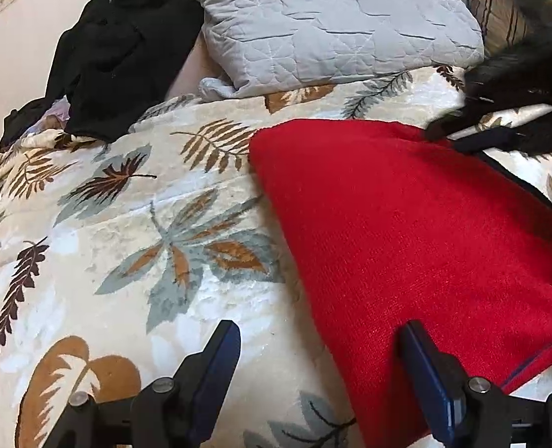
### Are the camera and the surface at (x=183, y=209) separated by more than 10 cm?
yes

### need distance the grey quilted pillow at pixel (x=330, y=10) to the surface at (x=298, y=438)
55.8 cm

### Find the real distance, not the image one, between the folded red garment at pixel (x=424, y=243) and the surface at (x=184, y=20).
59.3 cm

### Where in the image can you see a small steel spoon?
This image doesn't seem to have a small steel spoon in it.

### Is the black garment at pixel (x=117, y=50) farther from the camera than the surface at (x=100, y=350), or is it the other way around?
the black garment at pixel (x=117, y=50)

### Point to a leaf-patterned blanket, then give the depth in cm.
(x=131, y=253), 25.3 cm

